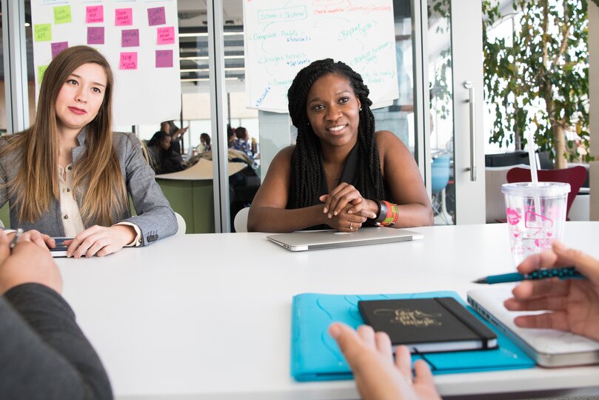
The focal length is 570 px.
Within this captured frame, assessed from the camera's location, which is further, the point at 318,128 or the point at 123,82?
the point at 123,82

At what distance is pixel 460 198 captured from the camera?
313 centimetres

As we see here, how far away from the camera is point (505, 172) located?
5.01m

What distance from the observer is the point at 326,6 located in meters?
3.08

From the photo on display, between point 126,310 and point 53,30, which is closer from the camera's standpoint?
point 126,310

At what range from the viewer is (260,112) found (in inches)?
126

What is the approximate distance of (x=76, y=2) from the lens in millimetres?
3262

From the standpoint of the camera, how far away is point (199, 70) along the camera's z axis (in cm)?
321

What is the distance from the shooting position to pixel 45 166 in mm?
1934

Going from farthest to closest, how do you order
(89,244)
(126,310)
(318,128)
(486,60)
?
1. (486,60)
2. (318,128)
3. (89,244)
4. (126,310)

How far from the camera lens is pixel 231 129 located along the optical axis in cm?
320

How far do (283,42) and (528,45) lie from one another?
2886 millimetres

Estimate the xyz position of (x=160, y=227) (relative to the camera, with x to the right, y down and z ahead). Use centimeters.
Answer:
(-39, 8, 164)

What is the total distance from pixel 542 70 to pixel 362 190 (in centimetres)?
361

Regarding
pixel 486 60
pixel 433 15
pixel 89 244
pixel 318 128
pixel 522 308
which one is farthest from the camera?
pixel 486 60

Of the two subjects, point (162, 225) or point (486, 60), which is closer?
point (162, 225)

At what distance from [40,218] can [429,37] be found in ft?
7.16

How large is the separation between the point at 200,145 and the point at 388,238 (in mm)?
2001

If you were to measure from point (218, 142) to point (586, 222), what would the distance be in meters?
2.06

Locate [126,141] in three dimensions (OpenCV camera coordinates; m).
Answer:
(-0.61, -0.21, 2.05)

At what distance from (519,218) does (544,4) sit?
446cm

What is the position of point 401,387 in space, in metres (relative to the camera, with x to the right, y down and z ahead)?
(0.10, 0.18, 0.56)

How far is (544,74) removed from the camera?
4.85m
